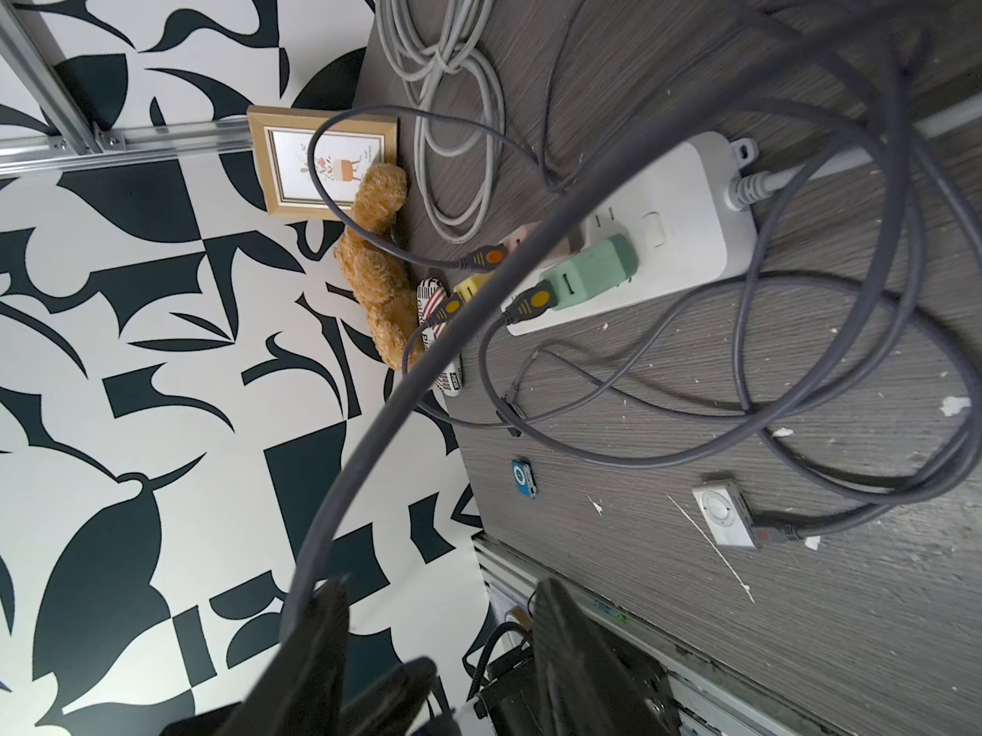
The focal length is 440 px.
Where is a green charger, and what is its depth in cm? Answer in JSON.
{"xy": [603, 266], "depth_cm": 26.1}
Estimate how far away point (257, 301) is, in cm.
70.8
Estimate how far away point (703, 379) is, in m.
0.29
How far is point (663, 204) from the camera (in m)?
0.25
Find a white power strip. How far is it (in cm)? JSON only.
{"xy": [694, 238], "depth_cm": 23.8}
